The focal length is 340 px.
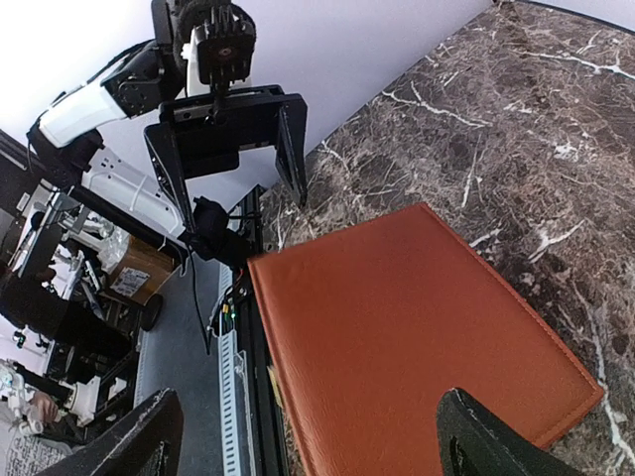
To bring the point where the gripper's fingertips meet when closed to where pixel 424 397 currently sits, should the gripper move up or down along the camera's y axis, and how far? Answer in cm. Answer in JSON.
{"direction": "down", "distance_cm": 4.7}

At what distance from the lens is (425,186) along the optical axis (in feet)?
1.40

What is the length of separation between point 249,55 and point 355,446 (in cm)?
25.1

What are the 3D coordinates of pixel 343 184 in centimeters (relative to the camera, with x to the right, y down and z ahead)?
(5.9, -8.9, 55.6)

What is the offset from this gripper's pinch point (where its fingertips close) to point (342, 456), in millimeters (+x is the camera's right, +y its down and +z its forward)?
(20, 78, 80)

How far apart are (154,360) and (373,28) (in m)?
0.88

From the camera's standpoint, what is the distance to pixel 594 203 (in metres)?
0.25

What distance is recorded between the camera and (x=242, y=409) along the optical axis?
44.4 cm

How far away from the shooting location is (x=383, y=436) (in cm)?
17.7

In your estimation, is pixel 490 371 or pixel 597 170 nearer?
pixel 490 371

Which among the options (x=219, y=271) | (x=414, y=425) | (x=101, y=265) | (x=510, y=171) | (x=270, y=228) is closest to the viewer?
(x=414, y=425)

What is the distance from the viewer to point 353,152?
0.58 meters

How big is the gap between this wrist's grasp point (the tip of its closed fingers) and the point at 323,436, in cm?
11.6

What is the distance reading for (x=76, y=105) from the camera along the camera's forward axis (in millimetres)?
324

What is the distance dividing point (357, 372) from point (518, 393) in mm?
108

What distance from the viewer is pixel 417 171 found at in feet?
1.49

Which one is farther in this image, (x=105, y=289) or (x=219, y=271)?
(x=105, y=289)

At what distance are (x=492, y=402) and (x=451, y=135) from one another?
37.1 cm

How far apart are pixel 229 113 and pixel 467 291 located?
0.22 meters

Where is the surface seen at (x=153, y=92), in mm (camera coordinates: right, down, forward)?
(-153, -144, 291)

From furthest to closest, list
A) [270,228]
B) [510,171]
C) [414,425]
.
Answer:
[270,228] > [510,171] > [414,425]

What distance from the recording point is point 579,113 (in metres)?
0.30

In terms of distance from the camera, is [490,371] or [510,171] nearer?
[490,371]

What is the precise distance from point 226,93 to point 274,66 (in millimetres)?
442

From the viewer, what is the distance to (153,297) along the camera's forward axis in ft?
2.88

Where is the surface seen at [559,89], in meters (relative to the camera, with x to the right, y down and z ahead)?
(0.328, -0.195, 0.331)

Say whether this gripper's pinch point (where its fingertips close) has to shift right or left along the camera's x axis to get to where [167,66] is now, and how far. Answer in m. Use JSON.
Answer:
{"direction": "left", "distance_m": 0.140}
